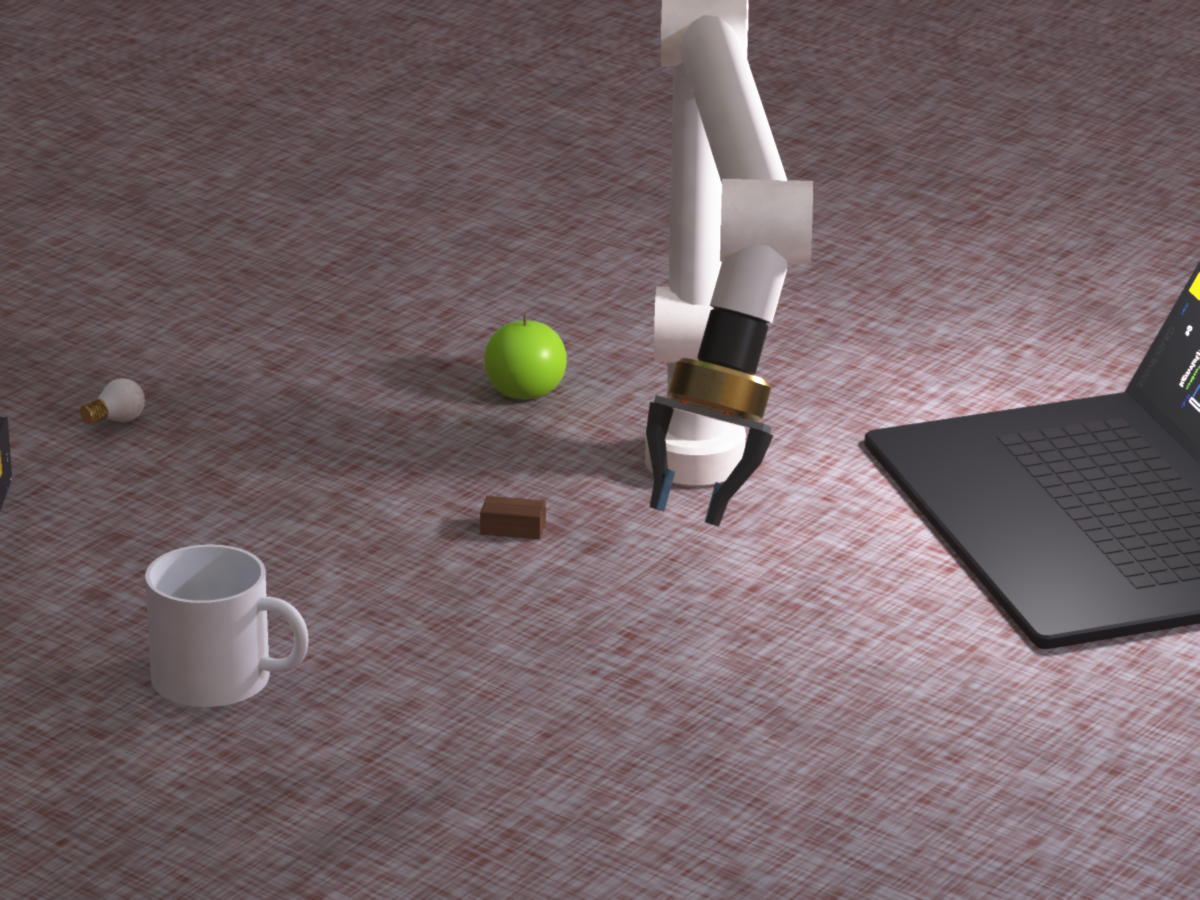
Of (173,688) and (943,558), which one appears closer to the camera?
(173,688)

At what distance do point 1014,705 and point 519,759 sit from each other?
364mm

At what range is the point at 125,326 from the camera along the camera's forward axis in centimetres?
341.9

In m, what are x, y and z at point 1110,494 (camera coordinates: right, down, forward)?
(0.403, 0.035, 3.125)

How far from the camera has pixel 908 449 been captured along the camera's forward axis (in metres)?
3.194

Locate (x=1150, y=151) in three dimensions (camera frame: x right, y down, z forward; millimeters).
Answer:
(524, -284, 3772)

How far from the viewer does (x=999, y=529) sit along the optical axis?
121.04 inches

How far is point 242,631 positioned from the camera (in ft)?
9.314

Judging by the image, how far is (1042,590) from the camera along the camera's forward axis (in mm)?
2989

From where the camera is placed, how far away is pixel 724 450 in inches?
123.97

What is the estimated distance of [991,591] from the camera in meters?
3.003

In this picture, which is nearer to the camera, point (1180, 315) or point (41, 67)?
point (1180, 315)

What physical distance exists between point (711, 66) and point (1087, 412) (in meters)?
0.478

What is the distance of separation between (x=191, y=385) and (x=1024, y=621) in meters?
0.776

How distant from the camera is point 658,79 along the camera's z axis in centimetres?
392.8

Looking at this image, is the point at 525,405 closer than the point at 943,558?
No

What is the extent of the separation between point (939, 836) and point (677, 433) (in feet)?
1.824
